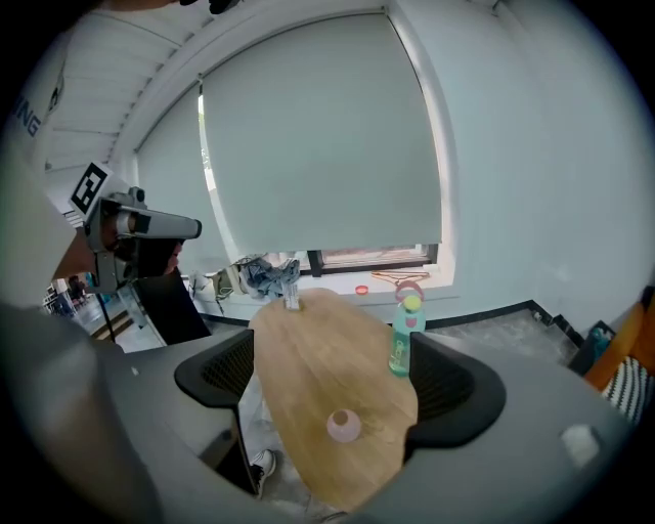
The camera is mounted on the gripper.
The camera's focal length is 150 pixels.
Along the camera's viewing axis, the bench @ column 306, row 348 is 52.4 centimeters out.
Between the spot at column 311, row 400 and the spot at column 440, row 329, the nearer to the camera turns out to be the spot at column 311, row 400.
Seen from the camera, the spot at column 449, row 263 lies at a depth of 82.3 centimeters.
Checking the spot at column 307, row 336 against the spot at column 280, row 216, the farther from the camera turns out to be the spot at column 280, row 216.
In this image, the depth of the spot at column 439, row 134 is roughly 62.6 centimeters.
